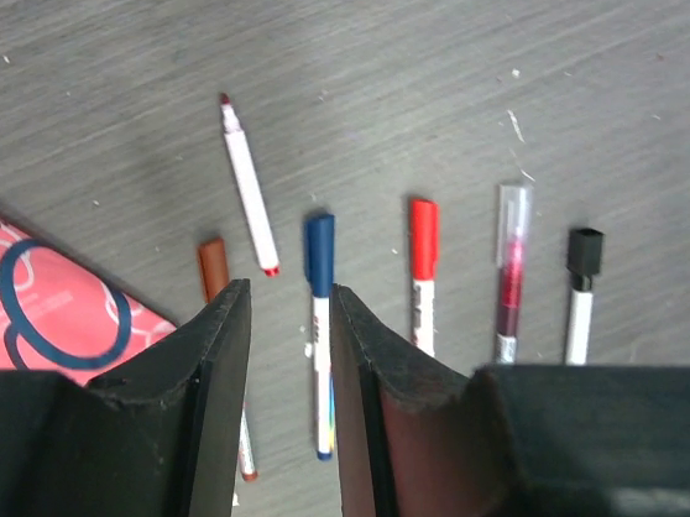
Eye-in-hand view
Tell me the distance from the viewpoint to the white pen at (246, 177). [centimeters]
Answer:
22.4 cm.
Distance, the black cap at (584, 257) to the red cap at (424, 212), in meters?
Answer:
0.091 m.
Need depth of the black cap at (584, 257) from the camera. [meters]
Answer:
0.249 m.
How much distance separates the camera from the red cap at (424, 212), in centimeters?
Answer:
23.5 cm.
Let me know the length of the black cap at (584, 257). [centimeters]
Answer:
2.5 cm.
